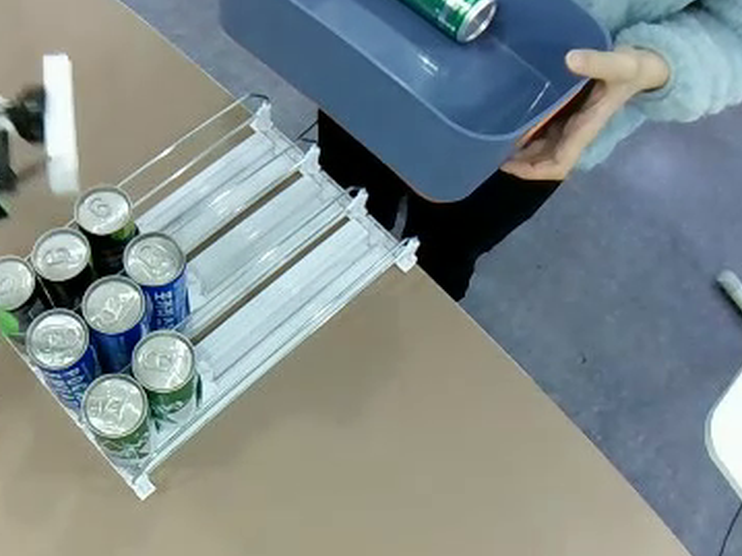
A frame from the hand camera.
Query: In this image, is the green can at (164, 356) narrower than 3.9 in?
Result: Yes
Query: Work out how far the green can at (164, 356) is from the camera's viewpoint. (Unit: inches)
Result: 23.2 in
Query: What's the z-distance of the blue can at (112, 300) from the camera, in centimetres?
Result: 59.9 cm
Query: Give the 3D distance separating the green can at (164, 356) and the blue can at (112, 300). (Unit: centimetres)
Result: 6.5 cm
